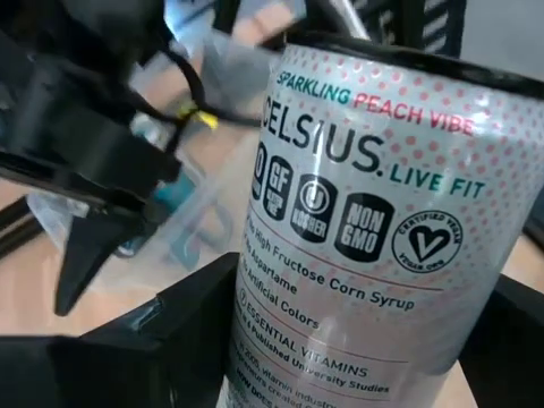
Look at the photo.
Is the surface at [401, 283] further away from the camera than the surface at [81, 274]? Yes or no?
No.
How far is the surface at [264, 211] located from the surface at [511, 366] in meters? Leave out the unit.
0.056
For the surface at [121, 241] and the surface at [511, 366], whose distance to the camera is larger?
surface at [121, 241]
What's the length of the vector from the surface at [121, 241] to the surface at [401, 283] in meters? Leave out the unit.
0.243
